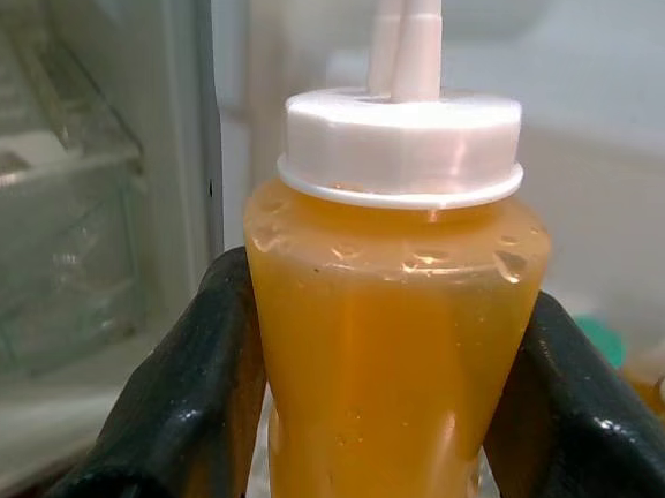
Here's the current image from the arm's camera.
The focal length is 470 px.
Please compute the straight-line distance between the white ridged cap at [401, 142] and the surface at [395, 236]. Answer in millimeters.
12
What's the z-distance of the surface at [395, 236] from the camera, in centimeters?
6.0
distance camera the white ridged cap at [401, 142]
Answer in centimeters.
5.8
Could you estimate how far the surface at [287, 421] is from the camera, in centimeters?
7.4
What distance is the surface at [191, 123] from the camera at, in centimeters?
23.5
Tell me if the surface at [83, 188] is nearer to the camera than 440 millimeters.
Yes.
